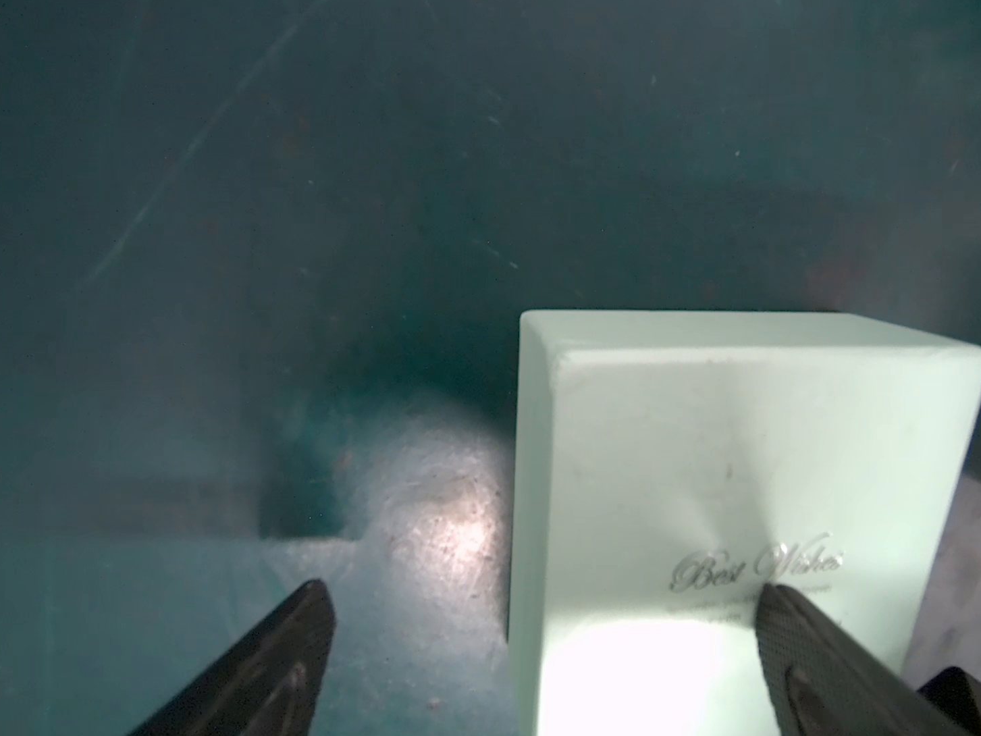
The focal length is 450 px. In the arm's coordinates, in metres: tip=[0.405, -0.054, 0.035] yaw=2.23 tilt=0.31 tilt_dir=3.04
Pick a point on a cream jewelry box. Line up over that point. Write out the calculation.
Cream jewelry box: at (739, 449)
Spot straight below the gripper: (550, 615)
Gap right in the image ≈ 0.033 m
Gap up in the image ≈ 0.038 m
Image right, in the arm's axes = (cos(yaw), sin(yaw)) = (cos(2.23), sin(2.23)) = (-0.612, 0.790)
Image up, in the arm's axes = (-sin(yaw), cos(yaw)) = (-0.790, -0.612)
Move = gap right × image right + gap up × image up = 0.033 × (-0.612, 0.790) + 0.038 × (-0.790, -0.612) = (-0.050, 0.003) m
New position = tip + move = (0.405, -0.054) + (-0.050, 0.003) = (0.355, -0.051) m
Length of the move = √((-0.050)² + 0.003²) = 0.050 m
Lined up already (within 0.02 m)? 0.050 ≥ 0.02, so no
